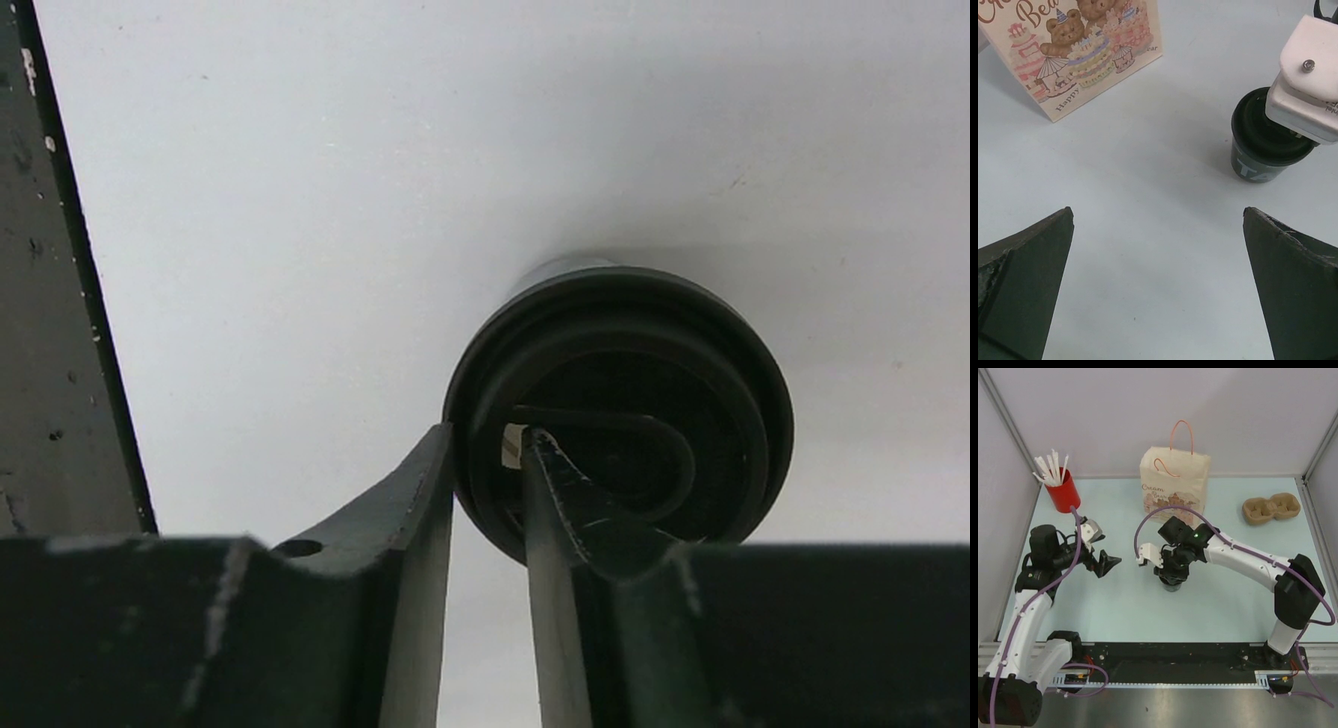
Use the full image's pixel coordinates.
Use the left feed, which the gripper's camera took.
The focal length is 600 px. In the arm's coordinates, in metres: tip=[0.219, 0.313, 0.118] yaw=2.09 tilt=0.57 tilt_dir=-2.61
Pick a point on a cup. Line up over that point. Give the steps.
Cup: at (623, 411)
Going straight down, the gripper lands at: (487, 435)
Error right in the image ≈ 0.032 m
Error up in the image ≈ 0.009 m
Image right, in the arm's axes = (cos(yaw), sin(yaw)) = (cos(2.09), sin(2.09)) = (-0.496, 0.868)
Image up, in the arm's axes = (-sin(yaw), cos(yaw)) = (-0.868, -0.496)
Move = error right × image right + error up × image up = 0.032 × (-0.496, 0.868) + 0.009 × (-0.868, -0.496) = (-0.024, 0.023) m
New position = tip + move = (0.219, 0.313) + (-0.024, 0.023) = (0.195, 0.336) m
Distance to move = √((-0.024)² + 0.023²) = 0.033 m
Lined up to begin with (within 0.02 m)? 0.033 ≥ 0.02, so no
